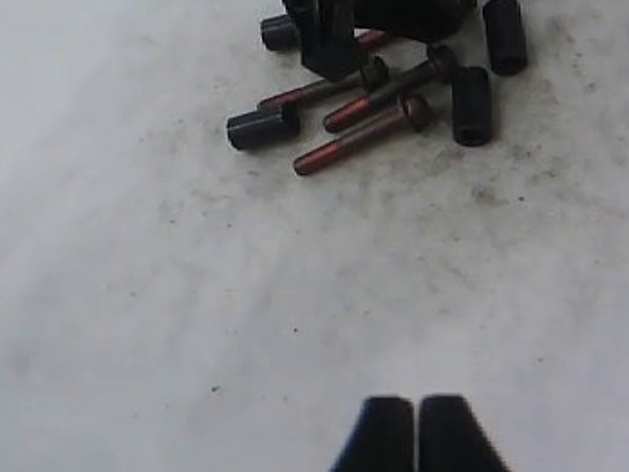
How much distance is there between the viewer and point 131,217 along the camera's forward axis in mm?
496

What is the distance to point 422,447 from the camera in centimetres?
9.9

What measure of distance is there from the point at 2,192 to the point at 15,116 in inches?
2.09

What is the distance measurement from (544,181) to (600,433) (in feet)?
0.366

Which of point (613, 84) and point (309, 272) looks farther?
point (309, 272)

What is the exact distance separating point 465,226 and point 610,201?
65mm

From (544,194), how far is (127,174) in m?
0.243

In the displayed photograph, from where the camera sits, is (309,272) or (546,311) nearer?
(546,311)

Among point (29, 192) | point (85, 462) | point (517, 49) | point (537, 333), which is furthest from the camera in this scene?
point (29, 192)

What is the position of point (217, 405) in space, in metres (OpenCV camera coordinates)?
(-0.044, 0.079, 0.422)

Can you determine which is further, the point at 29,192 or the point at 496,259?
the point at 29,192

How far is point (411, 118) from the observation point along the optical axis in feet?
1.357

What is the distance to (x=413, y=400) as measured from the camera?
373 millimetres

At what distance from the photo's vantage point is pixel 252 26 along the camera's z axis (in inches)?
19.98

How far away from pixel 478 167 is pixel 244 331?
5.35 inches

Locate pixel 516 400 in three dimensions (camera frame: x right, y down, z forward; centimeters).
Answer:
(8.1, 6.6, 35.2)

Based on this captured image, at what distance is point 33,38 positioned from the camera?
1.967 ft

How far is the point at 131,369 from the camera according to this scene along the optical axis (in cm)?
45.6

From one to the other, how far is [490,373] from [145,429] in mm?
173

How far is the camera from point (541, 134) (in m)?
0.391

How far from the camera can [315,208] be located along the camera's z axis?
1.435 feet

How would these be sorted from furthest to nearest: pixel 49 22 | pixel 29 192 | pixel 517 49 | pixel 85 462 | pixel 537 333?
pixel 49 22, pixel 29 192, pixel 85 462, pixel 517 49, pixel 537 333

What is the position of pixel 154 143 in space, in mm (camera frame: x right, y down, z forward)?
(-89, -52, 509)
